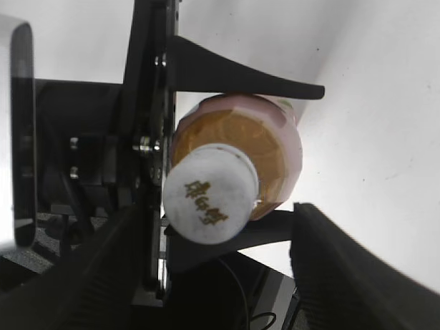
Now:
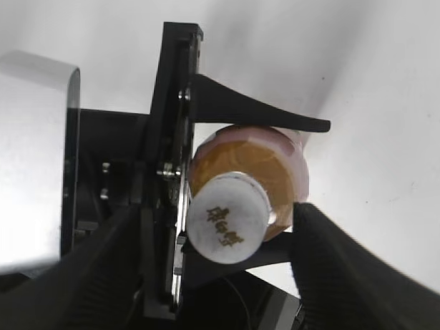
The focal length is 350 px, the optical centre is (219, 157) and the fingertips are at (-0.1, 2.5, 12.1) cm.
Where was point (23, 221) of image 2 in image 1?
out of view
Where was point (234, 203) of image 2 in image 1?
[216, 175]
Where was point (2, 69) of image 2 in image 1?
out of view
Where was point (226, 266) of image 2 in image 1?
[210, 247]
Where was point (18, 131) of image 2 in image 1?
out of view
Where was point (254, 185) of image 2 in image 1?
[239, 157]
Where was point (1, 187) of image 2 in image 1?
out of view
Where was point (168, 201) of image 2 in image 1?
[149, 180]
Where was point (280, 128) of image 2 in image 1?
[269, 97]
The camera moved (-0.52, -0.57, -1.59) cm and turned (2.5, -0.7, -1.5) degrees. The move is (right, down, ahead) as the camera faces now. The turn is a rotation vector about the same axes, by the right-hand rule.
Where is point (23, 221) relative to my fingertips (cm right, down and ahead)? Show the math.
Match in image 1: out of view, so can't triangulate
Depth ≈ 11.1 cm
Right of the camera = (x − centre x) × depth ÷ focal length = (23 − 219) × 11.1 ÷ 350 = -6.2 cm
Down from the camera = (y − centre y) × depth ÷ focal length = (221 − 157) × 11.1 ÷ 350 = 2.0 cm
From the fingertips = (right, down, depth) − fingertips = (-6.2, 2.0, 11.1) − (-0.1, 2.5, 12.1) = (-6.1, -0.5, -1.0) cm
If I closed now, would that point be between the fingertips? no
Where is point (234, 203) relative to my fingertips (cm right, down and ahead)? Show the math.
Match in image 1: (216, 175)
Lens distortion: small
Without the rotation = (216, 175) rotated by (-2.5, 0.7, 1.5) degrees = (220, 190)
Shift in x = 220 − 234 = -14 px
Pixels from centre = 220 − 219 = 1 px
Depth = (focal length × move right − pixels from centre × move ahead) ÷ shift = (350 × (-0.52) − 1 × (-1.59)) ÷ (-14) = (-182 − (-1.59)) ÷ (-14) = -180.41 ÷ (-14) = 12.9 cm
Right of the camera = (x − centre x) × depth ÷ focal length = (234 − 219) × 12.9 ÷ 350 = 0.6 cm
Down from the camera = (y − centre y) × depth ÷ focal length = (203 − 157) × 12.9 ÷ 350 = 1.7 cm
From the fingertips = (right, down, depth) − fingertips = (0.6, 1.7, 12.9) − (-0.1, 2.5, 12.1) = (0.7, -0.8, 0.8) cm
If I closed now, would that point be between the fingertips? maybe
